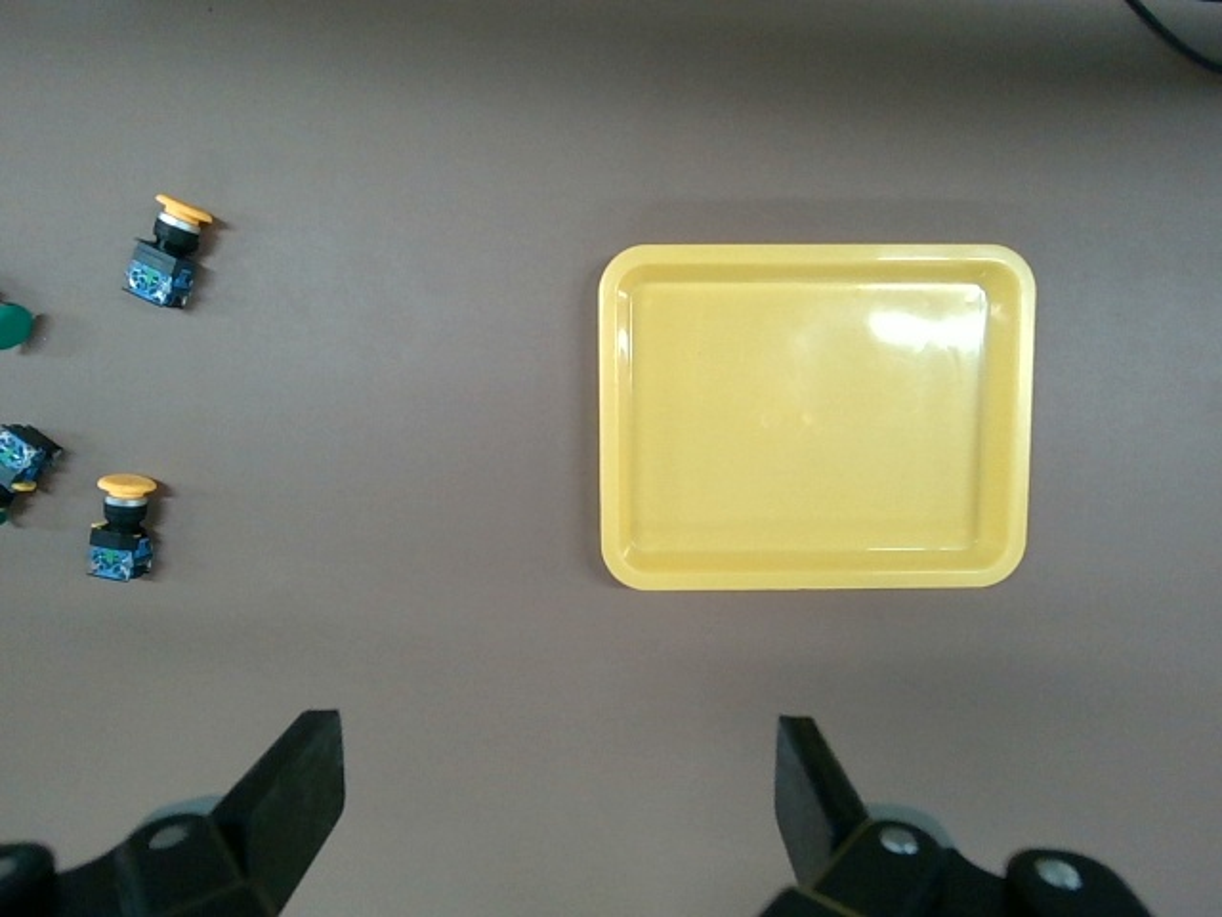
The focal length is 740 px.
breadth of the yellow tray: 33cm.
